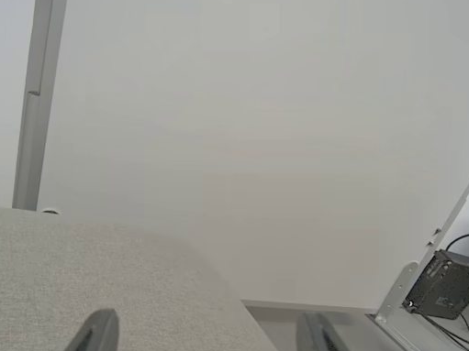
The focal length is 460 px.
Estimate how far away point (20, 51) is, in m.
0.590
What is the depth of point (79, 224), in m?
0.500
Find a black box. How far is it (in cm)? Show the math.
Pixel: (453, 279)
Endpoints: (429, 316), (468, 257)
Apparent span = √((468 − 429)² + (316 − 257)²) = 71 px
True span ≈ 20.3 cm
Distance = focal length × true span / apparent span = 460 × 20.3 / 71 = 131.5 cm
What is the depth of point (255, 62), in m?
0.699
